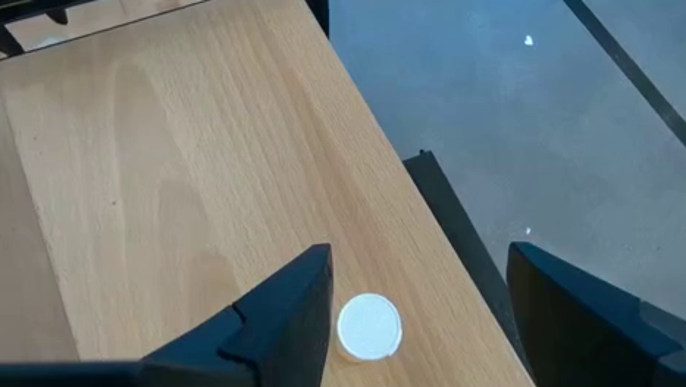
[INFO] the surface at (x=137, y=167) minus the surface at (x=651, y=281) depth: -103 cm.
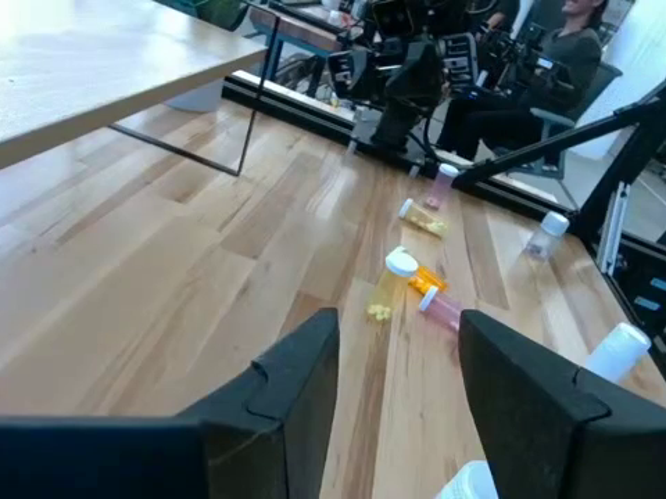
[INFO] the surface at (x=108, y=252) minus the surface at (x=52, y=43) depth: 9 cm.
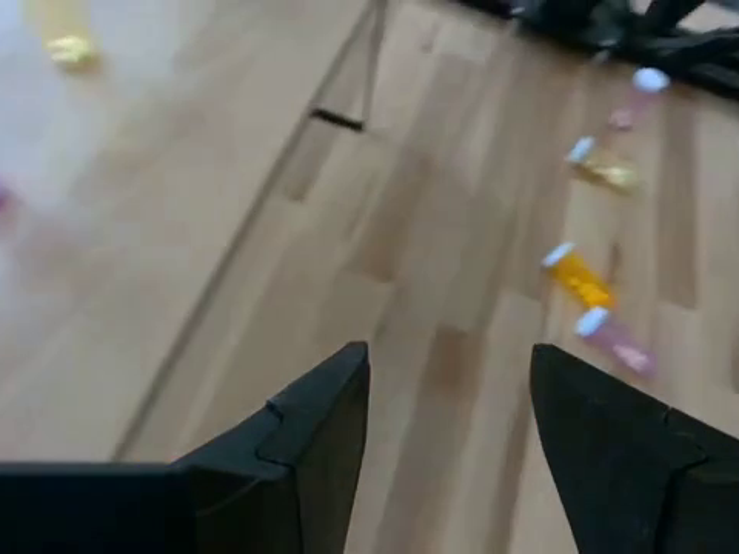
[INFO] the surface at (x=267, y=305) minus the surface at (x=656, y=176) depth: -10 cm.
